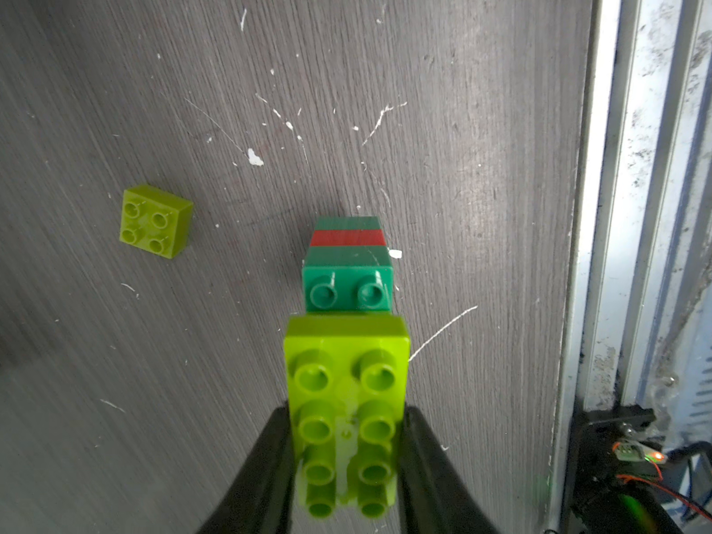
To line the gripper up with the long lime-green brick seen at (347, 370) in its own frame, it must move three centimetres up.
The long lime-green brick seen at (347, 370) has a depth from the camera of seven centimetres.
